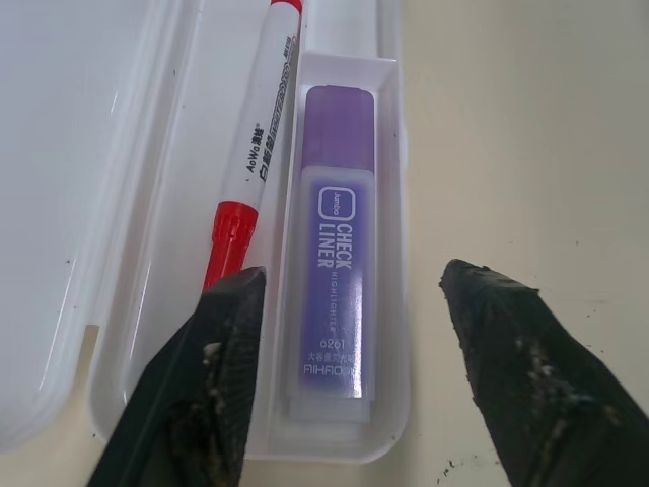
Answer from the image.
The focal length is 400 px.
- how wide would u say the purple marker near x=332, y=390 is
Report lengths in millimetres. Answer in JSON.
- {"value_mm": 26}
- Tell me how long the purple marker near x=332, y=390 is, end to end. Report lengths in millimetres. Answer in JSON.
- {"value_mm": 116}
